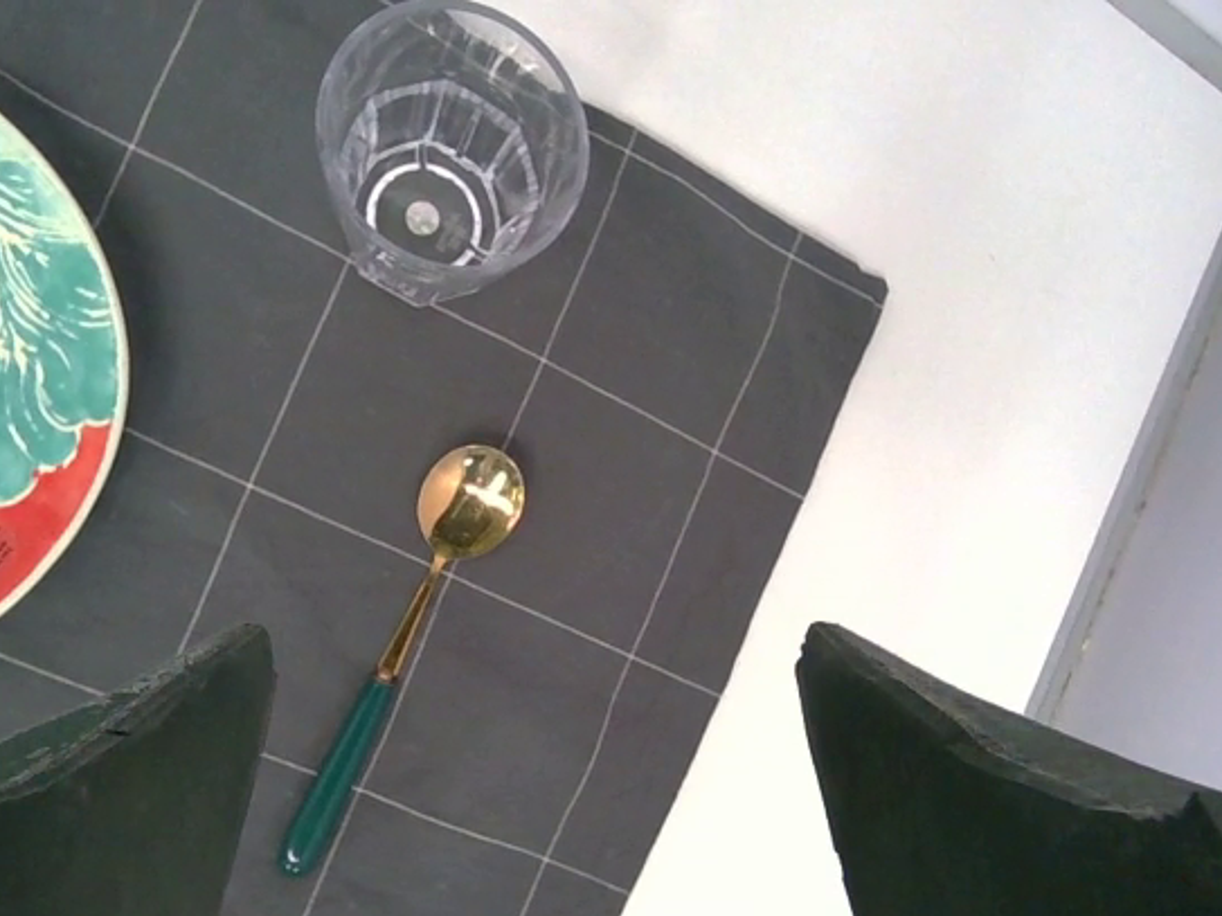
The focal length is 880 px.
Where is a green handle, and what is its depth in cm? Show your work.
Location: (316, 822)
Endpoints: (291, 872), (385, 683)
Size in pixels = sqrt((385 - 291)^2 + (872 - 683)^2) = 211 px
True size ≈ 8.3 cm
Distance from the camera = focal length * true size / size in pixels = 880 * 8.3 / 211 = 34.6 cm
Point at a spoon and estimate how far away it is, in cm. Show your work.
Location: (471, 500)
Endpoints: (286, 871), (496, 451)
Size in pixels = sqrt((496 - 286)^2 + (871 - 451)^2) = 470 px
True size ≈ 18.5 cm
Distance from the camera = focal length * true size / size in pixels = 880 * 18.5 / 470 = 34.6 cm
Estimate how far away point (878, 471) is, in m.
0.41
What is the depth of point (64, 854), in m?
0.08
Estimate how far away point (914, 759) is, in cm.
10.4
